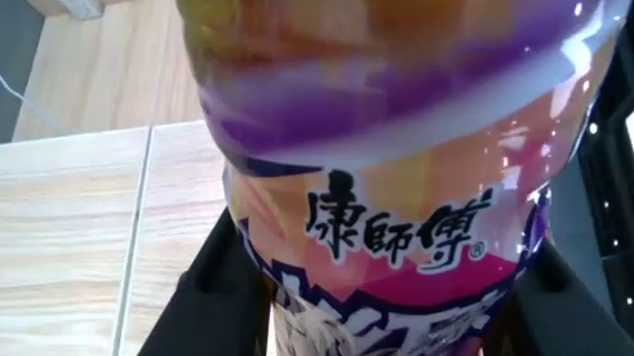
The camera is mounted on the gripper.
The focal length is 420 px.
* **the surface at [62, 270] camera range:** 36.3 centimeters
* **the surface at [178, 133] / the surface at [189, 107] distance:** 75.7 centimeters
* **the surface at [191, 163] vs the surface at [16, 35] nearer:** The surface at [191, 163]
* **distance camera to the surface at [178, 133]:** 38.1 centimeters
* **viewer distance to the surface at [189, 107]:** 109.7 centimeters
* **dist the surface at [62, 270] to the surface at [191, 163]:** 14.0 centimeters
